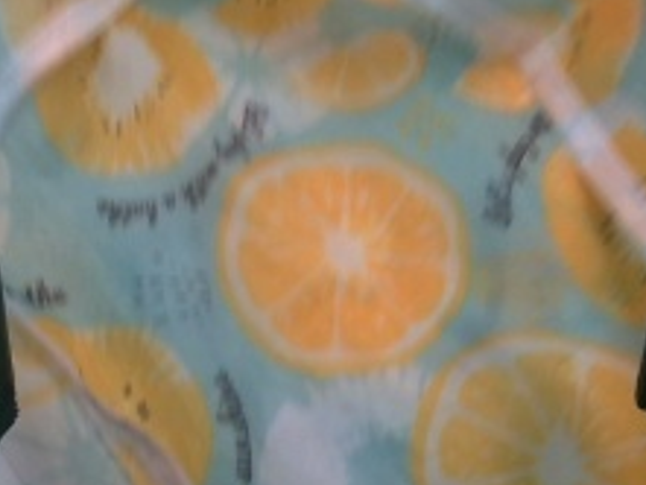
Please verify whether the lens is less than 9 cm from the surface at (457, 463). Answer yes or no.
no

In this picture, how far from the camera is the printed cloth at (334, 246) (centimeters)? Tell me briefly.
Close to 12.9 cm.

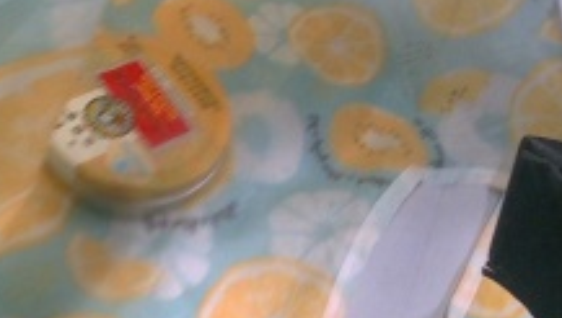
Please verify whether the lens is less than 30 cm from the round tin at (141, 138). Answer yes or no.
yes

In this picture, how far from the camera is the surface at (115, 107) (centimeters)? Tell me briefly.
Close to 19.5 cm.

